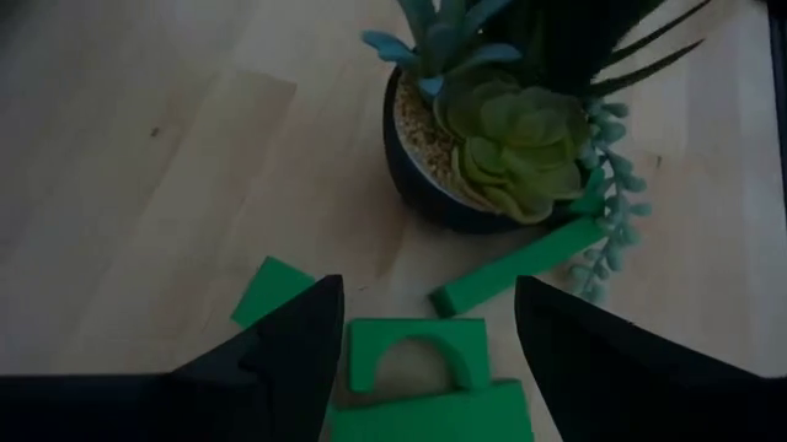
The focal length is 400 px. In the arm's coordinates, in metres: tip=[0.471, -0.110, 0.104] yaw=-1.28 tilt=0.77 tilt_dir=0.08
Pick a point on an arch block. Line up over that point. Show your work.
Arch block: pixel (418, 356)
Where the gripper would land: (390, 329)
Offset right in the picture ≈ 0.020 m
Offset up in the picture ≈ -0.008 m
Picture right, in the arm's axes = (cos(yaw), sin(yaw)) = (cos(-1.28), sin(-1.28)) = (0.287, -0.958)
Picture up, in the arm's axes = (-sin(yaw), cos(yaw)) = (0.958, 0.287)
Move = offset right * picture right + offset up * picture up = 0.020 * (0.287, -0.958) + (-0.008) * (0.958, 0.287) = (-0.002, -0.021) m
New position = tip + move = (0.471, -0.110) + (-0.002, -0.021) = (0.469, -0.131) m
Length of the move = sqrt((-0.002)^2 + (-0.021)^2) = 0.021 m
Lined up before the move (within 0.02 m)? 0.021 >= 0.02, so no
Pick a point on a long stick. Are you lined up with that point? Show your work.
Long stick: pixel (517, 265)
Where the gripper would land: (390, 329)
Offset right in the picture ≈ 0.065 m
Offset up in the picture ≈ 0.034 m
Picture right, in the arm's axes = (cos(yaw), sin(yaw)) = (cos(-1.28), sin(-1.28)) = (0.287, -0.958)
Picture up, in the arm's axes = (-sin(yaw), cos(yaw)) = (0.958, 0.287)
Move = offset right * picture right + offset up * picture up = 0.065 * (0.287, -0.958) + 0.034 * (0.958, 0.287) = (0.051, -0.053) m
New position = tip + move = (0.471, -0.110) + (0.051, -0.053) = (0.522, -0.163) m
Length of the move = sqrt(0.051^2 + (-0.053)^2) = 0.074 m
Lined up (within 0.02 m)? 0.074 >= 0.02, so no
